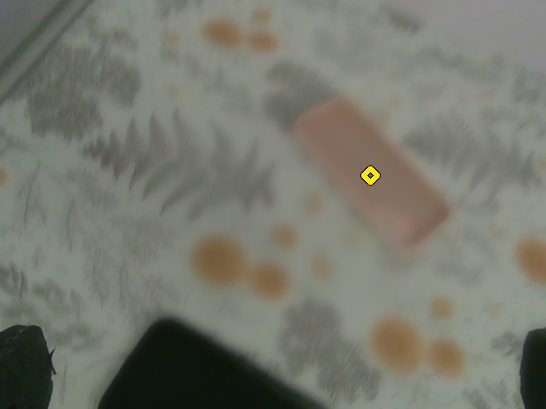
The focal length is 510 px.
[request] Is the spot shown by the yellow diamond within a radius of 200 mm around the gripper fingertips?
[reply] No.
